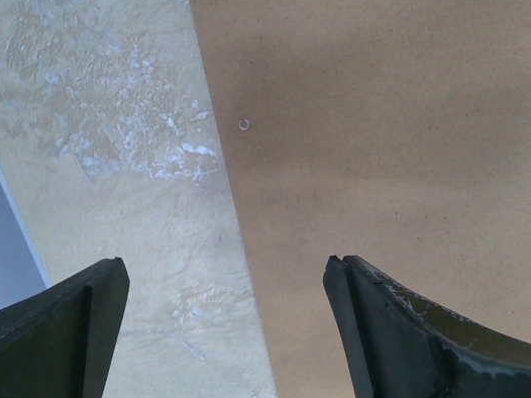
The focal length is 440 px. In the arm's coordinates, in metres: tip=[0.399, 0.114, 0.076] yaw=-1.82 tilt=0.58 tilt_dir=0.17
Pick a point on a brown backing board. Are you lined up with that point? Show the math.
Brown backing board: at (444, 77)
Where the gripper would land: (268, 209)
Error right in the picture ≈ 0.069 m
Error up in the picture ≈ 0.062 m
Picture right, in the arm's axes = (cos(yaw), sin(yaw)) = (cos(-1.82), sin(-1.82)) = (-0.247, -0.969)
Picture up, in the arm's axes = (-sin(yaw), cos(yaw)) = (0.969, -0.247)
Move = error right × picture right + error up × picture up = 0.069 × (-0.247, -0.969) + 0.062 × (0.969, -0.247) = (0.043, -0.082) m
Target = tip + move = (0.399, 0.114) + (0.043, -0.082) = (0.442, 0.032) m
Distance to move = √(0.043² + (-0.082)²) = 0.093 m
Lined up (within 0.02 m)? 0.093 ≥ 0.02, so no
